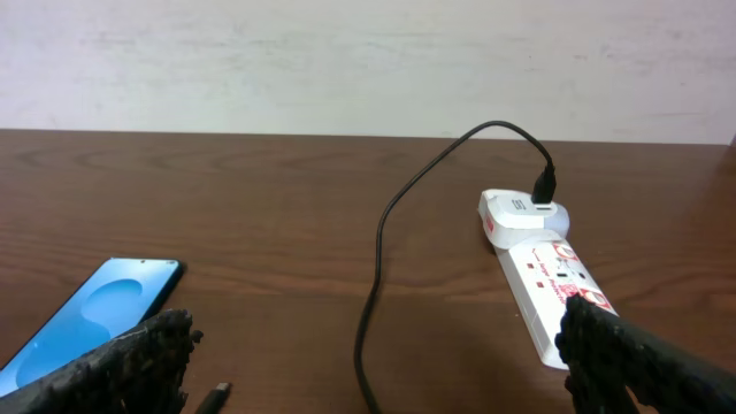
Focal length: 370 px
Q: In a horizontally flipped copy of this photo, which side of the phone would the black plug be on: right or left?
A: left
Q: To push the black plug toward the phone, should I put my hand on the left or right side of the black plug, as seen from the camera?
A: right
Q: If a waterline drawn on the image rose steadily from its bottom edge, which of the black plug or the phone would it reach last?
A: the black plug
